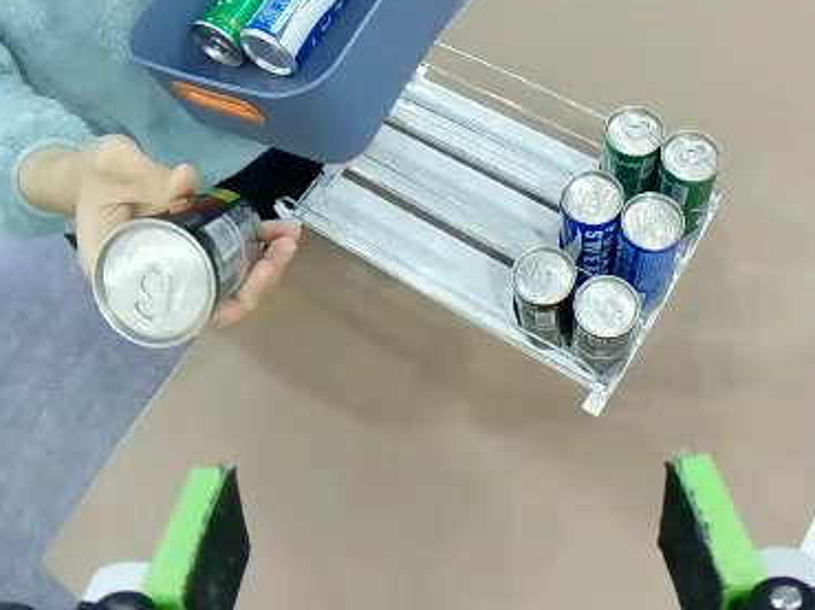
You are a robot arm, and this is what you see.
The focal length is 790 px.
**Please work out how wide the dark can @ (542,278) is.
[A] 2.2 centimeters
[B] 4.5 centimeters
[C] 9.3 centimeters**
B

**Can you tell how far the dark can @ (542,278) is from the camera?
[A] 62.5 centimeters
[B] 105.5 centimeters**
A

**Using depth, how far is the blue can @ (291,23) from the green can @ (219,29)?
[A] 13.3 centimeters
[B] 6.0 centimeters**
B

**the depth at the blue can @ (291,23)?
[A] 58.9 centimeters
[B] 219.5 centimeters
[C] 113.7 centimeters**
A

